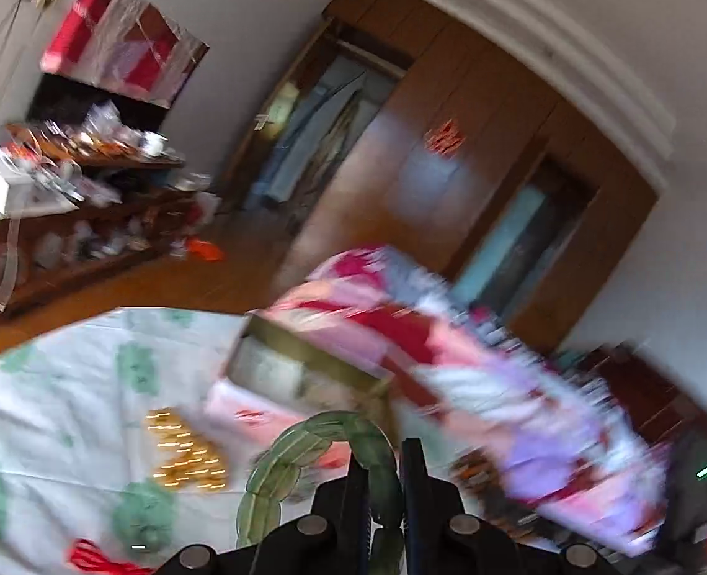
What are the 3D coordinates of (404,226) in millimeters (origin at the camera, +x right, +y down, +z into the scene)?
(420, -523, 3201)

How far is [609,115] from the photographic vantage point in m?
2.709

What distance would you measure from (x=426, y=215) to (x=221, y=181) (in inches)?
69.58

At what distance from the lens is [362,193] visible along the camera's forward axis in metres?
3.176

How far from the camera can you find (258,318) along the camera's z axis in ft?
1.402

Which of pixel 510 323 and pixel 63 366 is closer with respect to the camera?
pixel 63 366

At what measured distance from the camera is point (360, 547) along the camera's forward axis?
7.0 centimetres

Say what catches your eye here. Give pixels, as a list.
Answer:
- green jade bangle [317,482]

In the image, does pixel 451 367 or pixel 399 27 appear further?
pixel 399 27

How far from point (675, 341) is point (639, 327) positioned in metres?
0.422

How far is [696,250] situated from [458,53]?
8.595 feet

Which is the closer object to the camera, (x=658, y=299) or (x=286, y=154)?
(x=658, y=299)

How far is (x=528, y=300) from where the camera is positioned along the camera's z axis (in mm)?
3191

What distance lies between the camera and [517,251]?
379.1 cm

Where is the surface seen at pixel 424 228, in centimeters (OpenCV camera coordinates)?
(59.3, -50.6, 319.0)

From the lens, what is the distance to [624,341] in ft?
8.547

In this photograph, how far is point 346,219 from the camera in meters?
3.239

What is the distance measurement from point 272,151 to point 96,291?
9.298ft
